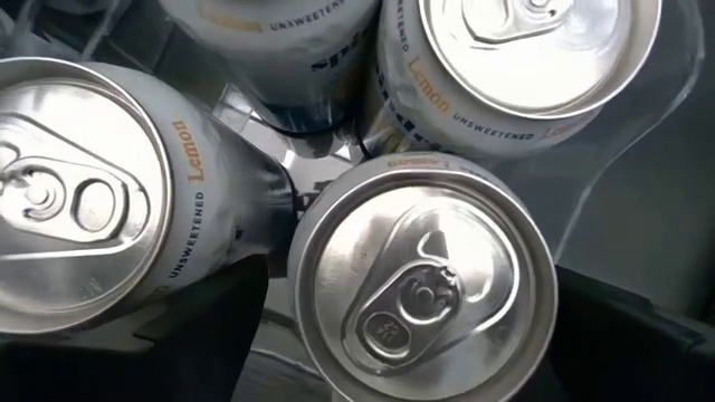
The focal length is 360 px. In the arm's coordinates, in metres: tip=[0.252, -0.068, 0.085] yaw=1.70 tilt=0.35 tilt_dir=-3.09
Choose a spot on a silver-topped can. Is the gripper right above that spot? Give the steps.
Silver-topped can: pixel (423, 293)
Going straight down, the gripper lands at: (393, 266)
Error right in the picture ≈ 0.002 m
Error up in the picture ≈ 0.002 m
Picture right, in the arm's axes = (cos(yaw), sin(yaw)) = (cos(1.70), sin(1.70)) = (-0.129, 0.992)
Picture up, in the arm's axes = (-sin(yaw), cos(yaw)) = (-0.992, -0.129)
Move = error right × picture right + error up × picture up = 0.002 × (-0.129, 0.992) + 0.002 × (-0.992, -0.129) = (-0.002, 0.002) m
Goal = tip + move = (0.252, -0.068) + (-0.002, 0.002) = (0.250, -0.066) m
Distance to move = √((-0.002)² + 0.002²) = 0.003 m
Lined up (within 0.02 m)? 0.003 < 0.02, so yes
